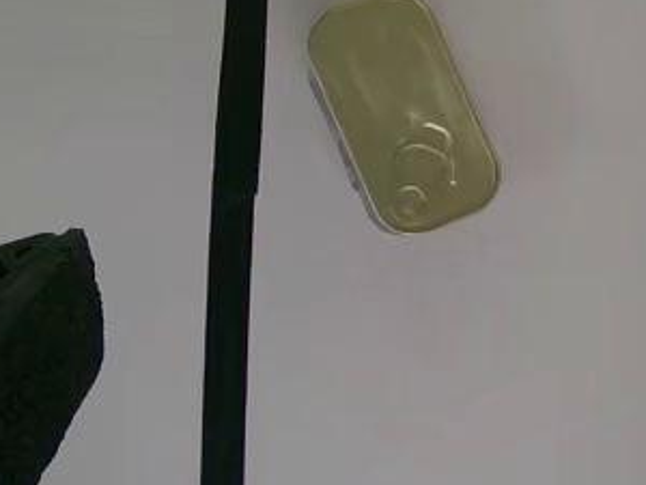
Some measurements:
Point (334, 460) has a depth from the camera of 38 centimetres.
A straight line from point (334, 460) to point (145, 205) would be 14 centimetres long.
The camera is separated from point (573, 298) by 39 centimetres.
